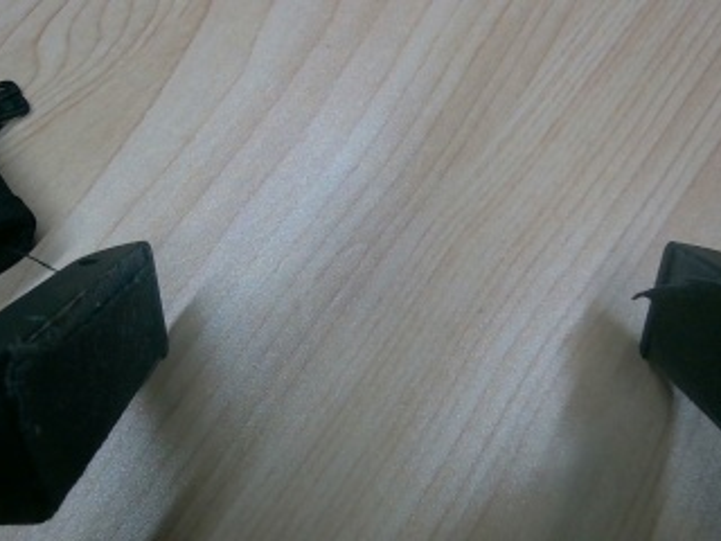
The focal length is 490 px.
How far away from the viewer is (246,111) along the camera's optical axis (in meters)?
0.117

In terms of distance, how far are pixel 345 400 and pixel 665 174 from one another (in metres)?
0.087

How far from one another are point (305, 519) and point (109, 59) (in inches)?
4.61

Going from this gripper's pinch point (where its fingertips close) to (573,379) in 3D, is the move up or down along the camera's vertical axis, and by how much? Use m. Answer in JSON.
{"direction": "down", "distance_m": 0.019}

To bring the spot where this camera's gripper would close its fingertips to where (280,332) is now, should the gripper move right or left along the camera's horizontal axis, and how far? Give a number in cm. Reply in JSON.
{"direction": "left", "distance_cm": 2.8}

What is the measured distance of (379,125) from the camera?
115 millimetres

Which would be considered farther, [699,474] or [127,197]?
[127,197]

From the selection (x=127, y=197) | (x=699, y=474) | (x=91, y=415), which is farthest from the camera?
(x=127, y=197)

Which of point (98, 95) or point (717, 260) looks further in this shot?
point (98, 95)

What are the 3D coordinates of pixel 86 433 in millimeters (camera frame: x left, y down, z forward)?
(36, 21, 64)

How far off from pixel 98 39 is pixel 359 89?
70 millimetres

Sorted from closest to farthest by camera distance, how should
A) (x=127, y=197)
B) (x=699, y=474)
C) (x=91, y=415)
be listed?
(x=91, y=415) → (x=699, y=474) → (x=127, y=197)

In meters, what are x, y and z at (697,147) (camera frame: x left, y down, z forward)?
(-0.079, -0.029, 0.112)

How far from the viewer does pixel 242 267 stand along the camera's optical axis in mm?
101

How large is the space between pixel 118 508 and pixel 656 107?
0.143 m

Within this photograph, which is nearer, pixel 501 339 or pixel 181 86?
pixel 501 339

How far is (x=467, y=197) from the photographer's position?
0.107 metres

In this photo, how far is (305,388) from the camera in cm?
9.2

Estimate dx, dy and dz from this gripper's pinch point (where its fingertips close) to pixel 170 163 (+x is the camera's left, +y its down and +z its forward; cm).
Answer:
(5.5, -2.6, 0.0)

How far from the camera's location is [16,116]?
0.382 ft

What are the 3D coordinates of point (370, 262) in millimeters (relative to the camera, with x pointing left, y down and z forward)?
(-2, -2, 101)

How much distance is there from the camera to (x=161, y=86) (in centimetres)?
12.0

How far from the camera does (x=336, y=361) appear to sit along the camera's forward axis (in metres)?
0.094

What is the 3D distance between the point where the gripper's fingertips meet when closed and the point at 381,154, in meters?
0.029

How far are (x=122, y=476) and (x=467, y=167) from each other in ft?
0.302

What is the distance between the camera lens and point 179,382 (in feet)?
0.304

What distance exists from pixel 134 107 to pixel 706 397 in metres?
0.130
